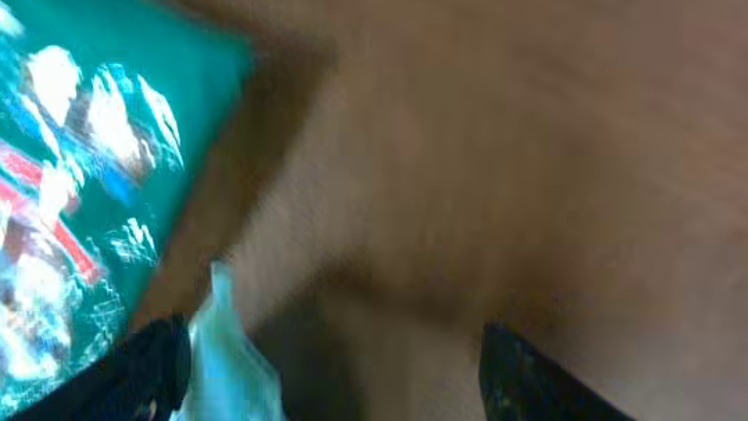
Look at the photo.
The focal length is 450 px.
Input: Determine the axial distance between the fingertips and the green packet near (36, 170). Answer in a sentence.
Output: I'd say 42 millimeters.
Input: Is the pale packet near (236, 378) left or right of the gripper, and by how much? Tell me briefly.
Output: Around 18 millimeters left.
Input: Is the green packet near (36, 170) to your left, gripper-wise? Answer yes or no.
Output: yes
